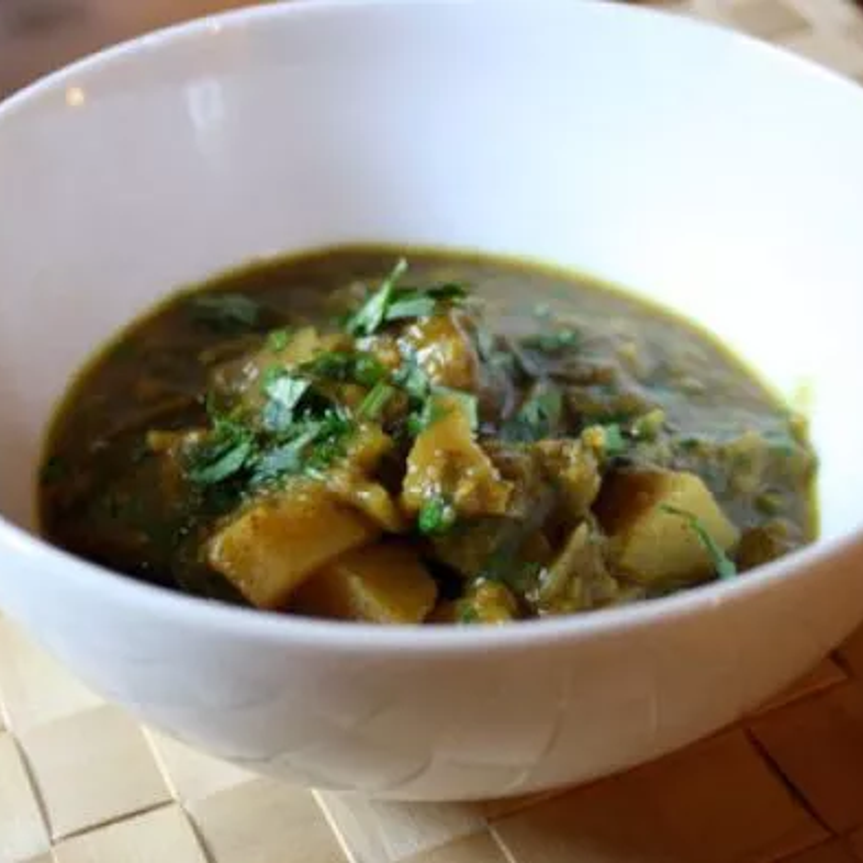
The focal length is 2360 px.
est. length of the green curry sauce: 0.118 m
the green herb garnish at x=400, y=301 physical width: 0.010 m
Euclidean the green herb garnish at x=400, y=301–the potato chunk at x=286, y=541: 0.070 m
